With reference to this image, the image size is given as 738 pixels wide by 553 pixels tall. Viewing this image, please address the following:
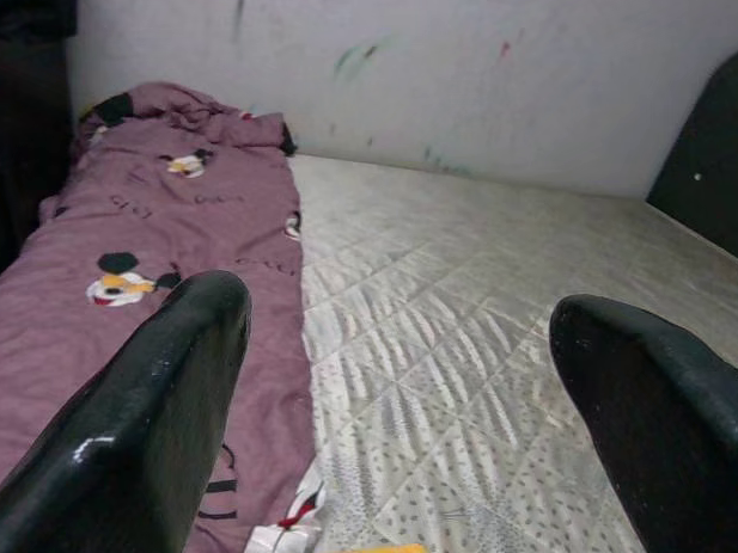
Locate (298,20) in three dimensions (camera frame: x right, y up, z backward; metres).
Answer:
(-0.179, 0.649, -1.228)

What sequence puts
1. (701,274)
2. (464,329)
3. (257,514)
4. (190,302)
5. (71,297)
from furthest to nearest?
(701,274), (464,329), (71,297), (257,514), (190,302)

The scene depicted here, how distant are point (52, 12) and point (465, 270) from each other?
2.926 feet

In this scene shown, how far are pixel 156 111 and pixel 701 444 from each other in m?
1.320

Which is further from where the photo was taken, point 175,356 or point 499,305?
point 499,305

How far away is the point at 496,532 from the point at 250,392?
299 millimetres

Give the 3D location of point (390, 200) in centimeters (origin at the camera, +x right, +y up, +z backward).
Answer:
(5.3, 19.2, -121.8)

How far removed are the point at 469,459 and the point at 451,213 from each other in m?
0.770

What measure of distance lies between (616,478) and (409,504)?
467mm

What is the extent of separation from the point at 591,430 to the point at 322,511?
17.56 inches

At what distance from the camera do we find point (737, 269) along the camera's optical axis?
131.6 cm

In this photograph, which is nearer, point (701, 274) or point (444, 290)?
point (444, 290)

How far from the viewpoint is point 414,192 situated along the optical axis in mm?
1297

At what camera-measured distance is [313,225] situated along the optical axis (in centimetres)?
100.5

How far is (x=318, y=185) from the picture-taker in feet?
3.939

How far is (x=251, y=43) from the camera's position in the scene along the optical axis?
4.046ft

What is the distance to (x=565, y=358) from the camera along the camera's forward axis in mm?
96

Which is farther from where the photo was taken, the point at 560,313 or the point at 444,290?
the point at 444,290

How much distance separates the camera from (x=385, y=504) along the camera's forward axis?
0.496 m

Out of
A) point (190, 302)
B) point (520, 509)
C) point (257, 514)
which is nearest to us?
point (190, 302)

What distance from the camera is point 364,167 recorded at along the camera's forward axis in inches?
54.97

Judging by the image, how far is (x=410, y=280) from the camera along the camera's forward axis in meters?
0.892

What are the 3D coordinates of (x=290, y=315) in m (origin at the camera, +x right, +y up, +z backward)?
(-0.111, -0.056, -0.687)
